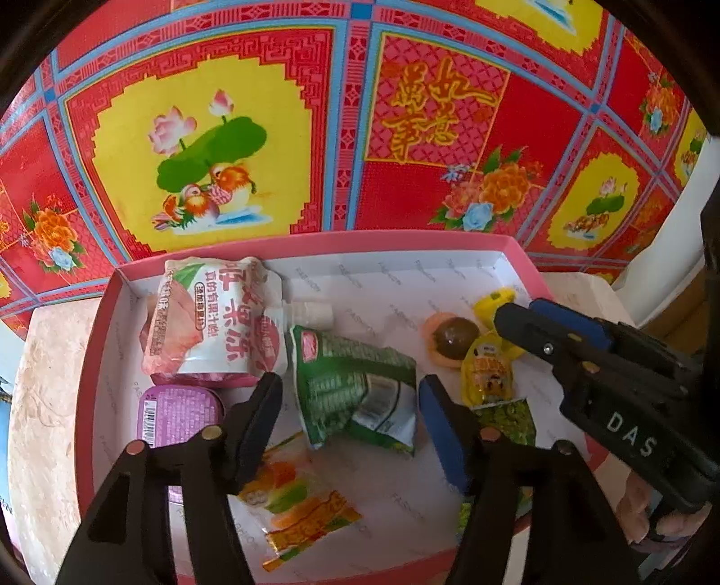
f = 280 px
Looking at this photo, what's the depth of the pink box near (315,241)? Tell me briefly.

The camera is 15.7 cm from the pink box near (315,241).

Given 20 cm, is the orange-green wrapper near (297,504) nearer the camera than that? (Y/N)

Y

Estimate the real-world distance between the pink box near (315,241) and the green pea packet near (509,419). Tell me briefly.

Just about 14.2 cm.

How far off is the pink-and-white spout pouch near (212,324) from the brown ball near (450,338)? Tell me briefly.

12.4 cm or so.

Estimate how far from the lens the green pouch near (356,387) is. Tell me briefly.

It's 10.3 cm away.

